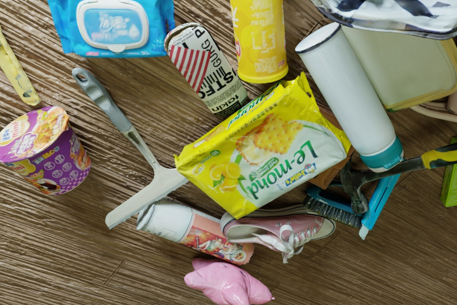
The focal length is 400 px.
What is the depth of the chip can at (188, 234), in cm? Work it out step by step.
Opposite edges: (141, 210), (254, 251)
Physical span across the line of sight ≈ 22.2 cm
Apparent span = sqrt((254 - 141)^2 + (251 - 210)^2) = 120 px
Depth = focal length * physical span / apparent span = 400 * 22.2 / 120 = 74.0 cm
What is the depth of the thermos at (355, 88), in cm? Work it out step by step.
Opposite edges: (314, 31), (395, 165)
Physical span across the line of sight ≈ 22.1 cm
Apparent span = sqrt((395 - 314)^2 + (165 - 31)^2) = 157 px
Depth = focal length * physical span / apparent span = 400 * 22.1 / 157 = 56.3 cm
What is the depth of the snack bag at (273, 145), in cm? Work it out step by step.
Opposite edges: (177, 171), (308, 83)
Physical span across the line of sight ≈ 24.3 cm
Apparent span = sqrt((308 - 177)^2 + (171 - 83)^2) = 158 px
Depth = focal length * physical span / apparent span = 400 * 24.3 / 158 = 61.5 cm
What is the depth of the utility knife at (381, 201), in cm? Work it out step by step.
Opposite edges: (395, 174), (361, 239)
Physical span across the line of sight ≈ 13.3 cm
Apparent span = sqrt((395 - 361)^2 + (239 - 174)^2) = 73 px
Depth = focal length * physical span / apparent span = 400 * 13.3 / 73 = 72.9 cm
